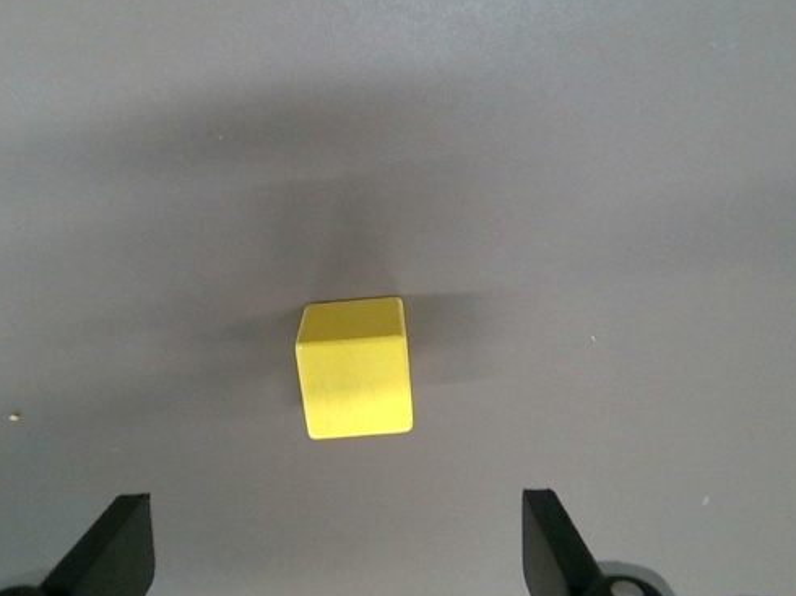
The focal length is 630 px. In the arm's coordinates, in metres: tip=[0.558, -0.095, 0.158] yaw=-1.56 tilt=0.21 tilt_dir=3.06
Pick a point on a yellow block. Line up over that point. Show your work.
Yellow block: at (351, 343)
Going straight down, the gripper lands at: (360, 287)
Gap right in the image ~ -0.003 m
Gap up in the image ~ -0.009 m
Image right, in the arm's axes = (cos(yaw), sin(yaw)) = (cos(-1.56), sin(-1.56)) = (0.011, -1.000)
Image up, in the arm's axes = (-sin(yaw), cos(yaw)) = (1.000, 0.011)
Move = gap right * image right + gap up * image up = -0.003 * (0.011, -1.000) + (-0.009) * (1.000, 0.011) = (-0.009, 0.003) m
Target = tip + move = (0.558, -0.095) + (-0.009, 0.003) = (0.549, -0.092) m
Distance to move = sqrt((-0.009)**2 + 0.003**2) = 0.009 m
Lined up before the move (within 0.02 m)? 0.009 < 0.02, so yes
